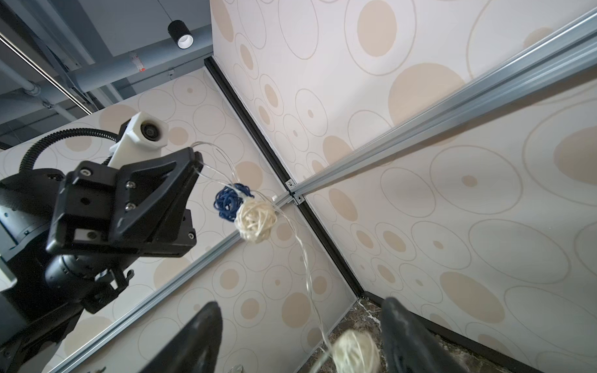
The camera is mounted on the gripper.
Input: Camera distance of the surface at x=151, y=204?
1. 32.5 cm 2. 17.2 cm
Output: 2. 17.2 cm
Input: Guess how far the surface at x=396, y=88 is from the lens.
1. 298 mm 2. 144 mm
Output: 1. 298 mm
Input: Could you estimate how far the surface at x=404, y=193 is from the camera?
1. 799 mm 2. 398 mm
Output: 2. 398 mm
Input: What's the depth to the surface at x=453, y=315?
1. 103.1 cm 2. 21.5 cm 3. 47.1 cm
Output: 3. 47.1 cm
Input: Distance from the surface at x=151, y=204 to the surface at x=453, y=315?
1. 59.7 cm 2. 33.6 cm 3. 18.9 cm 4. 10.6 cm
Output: 1. 59.7 cm
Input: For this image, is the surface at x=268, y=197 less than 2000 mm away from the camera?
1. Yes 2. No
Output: 1. Yes
